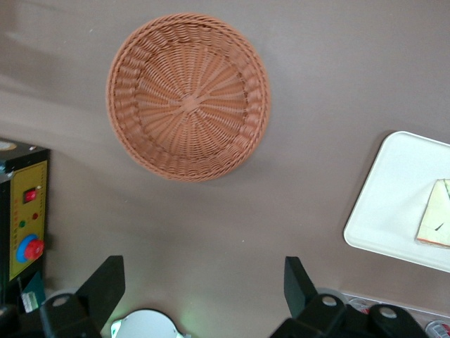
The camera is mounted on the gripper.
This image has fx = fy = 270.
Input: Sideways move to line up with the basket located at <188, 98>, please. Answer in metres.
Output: 0.06 metres to the left to line up with the basket located at <188, 98>.
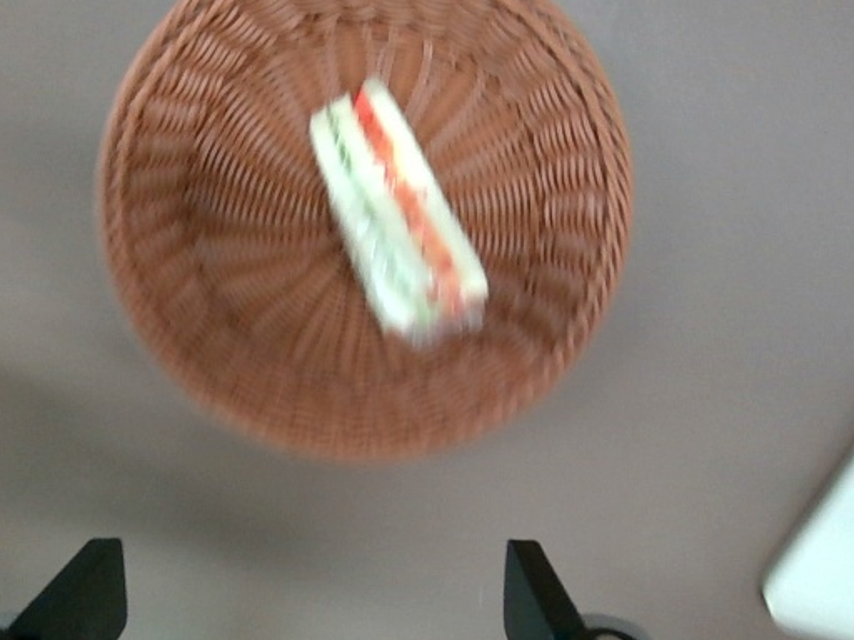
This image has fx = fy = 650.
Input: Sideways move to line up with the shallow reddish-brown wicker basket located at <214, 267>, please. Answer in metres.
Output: 0.08 metres to the left to line up with the shallow reddish-brown wicker basket located at <214, 267>.
